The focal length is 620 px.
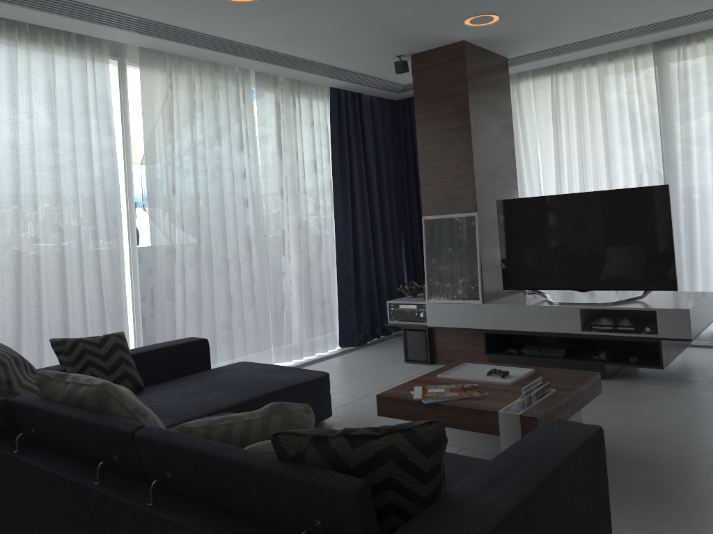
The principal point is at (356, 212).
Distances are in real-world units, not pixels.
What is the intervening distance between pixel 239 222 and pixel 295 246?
2.18ft

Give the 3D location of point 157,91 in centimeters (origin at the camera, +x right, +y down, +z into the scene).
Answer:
(-148, -90, 458)

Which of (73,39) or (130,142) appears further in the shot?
(130,142)

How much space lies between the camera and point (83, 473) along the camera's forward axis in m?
1.90

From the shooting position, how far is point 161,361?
3.74 meters

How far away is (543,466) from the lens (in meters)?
1.55

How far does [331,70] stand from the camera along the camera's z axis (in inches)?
212

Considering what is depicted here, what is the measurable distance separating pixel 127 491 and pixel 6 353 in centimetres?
142

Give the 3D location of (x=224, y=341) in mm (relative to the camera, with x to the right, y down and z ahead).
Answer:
(-1046, 1028, 4874)

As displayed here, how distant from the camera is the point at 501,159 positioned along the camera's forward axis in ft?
16.9

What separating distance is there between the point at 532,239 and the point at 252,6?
2.60m

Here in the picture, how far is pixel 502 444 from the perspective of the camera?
99.6 inches

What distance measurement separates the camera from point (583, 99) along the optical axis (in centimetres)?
571

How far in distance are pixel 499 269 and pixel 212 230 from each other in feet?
7.63

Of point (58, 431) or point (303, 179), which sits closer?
point (58, 431)

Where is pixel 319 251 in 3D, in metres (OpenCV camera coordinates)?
(-0.34, 0.37, 5.76)

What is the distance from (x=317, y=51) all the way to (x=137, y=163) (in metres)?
1.62

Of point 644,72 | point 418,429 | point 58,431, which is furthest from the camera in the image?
point 644,72

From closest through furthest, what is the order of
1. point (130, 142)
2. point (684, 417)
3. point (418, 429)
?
point (418, 429)
point (684, 417)
point (130, 142)

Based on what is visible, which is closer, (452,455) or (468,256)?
(452,455)

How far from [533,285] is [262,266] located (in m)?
2.22

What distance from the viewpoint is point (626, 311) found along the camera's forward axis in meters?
4.47

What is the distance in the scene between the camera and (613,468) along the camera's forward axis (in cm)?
272
